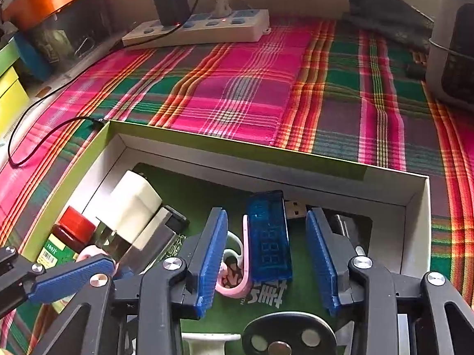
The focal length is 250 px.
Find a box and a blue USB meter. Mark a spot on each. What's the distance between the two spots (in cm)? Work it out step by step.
Box: at (397, 199), depth ≈ 13.9 cm
Blue USB meter: at (266, 219), depth ≈ 13.6 cm
Difference in the image plane ≈ 8.1 cm
Depth difference = 13.9 − 13.6 = 0.3 cm
Total distance = √(difference in the image plane² + depth difference²) = √(8.1² + 0.3²) = 8.1 cm
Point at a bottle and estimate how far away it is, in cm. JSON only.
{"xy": [73, 230], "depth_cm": 13.0}
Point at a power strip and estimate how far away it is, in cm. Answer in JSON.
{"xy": [244, 25], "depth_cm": 31.0}
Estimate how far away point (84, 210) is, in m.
0.168
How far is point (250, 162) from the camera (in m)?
0.159
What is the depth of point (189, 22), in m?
0.348
